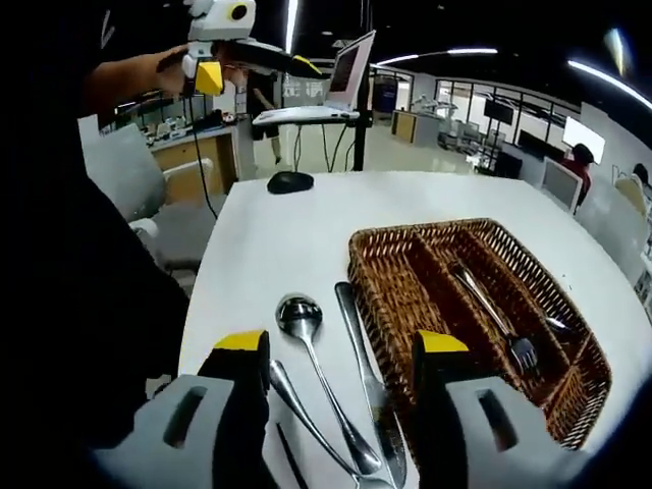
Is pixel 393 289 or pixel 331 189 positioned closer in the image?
pixel 393 289

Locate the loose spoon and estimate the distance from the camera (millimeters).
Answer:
[306,331], 181 millimeters

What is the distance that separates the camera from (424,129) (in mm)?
4337

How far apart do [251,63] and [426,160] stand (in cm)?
418.0

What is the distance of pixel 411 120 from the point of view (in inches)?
170.47

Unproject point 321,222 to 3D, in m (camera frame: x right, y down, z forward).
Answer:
(-0.027, -0.023, 0.345)

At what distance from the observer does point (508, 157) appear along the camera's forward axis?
3067mm

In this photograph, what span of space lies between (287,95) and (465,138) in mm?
5266

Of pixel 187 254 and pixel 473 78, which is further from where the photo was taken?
pixel 473 78

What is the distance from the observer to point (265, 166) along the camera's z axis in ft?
9.718

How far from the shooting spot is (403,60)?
4.610 m

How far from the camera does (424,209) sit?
1.311 feet

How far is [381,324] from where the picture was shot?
158 mm

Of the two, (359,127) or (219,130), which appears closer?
(359,127)

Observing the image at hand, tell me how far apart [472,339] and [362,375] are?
0.106 m

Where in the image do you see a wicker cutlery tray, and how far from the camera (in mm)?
[408,306], 214 mm

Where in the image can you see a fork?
[497,321]

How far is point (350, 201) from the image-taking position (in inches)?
16.11

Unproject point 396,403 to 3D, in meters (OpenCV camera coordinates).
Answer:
(0.046, 0.132, 0.127)

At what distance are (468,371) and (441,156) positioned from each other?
198.43 inches
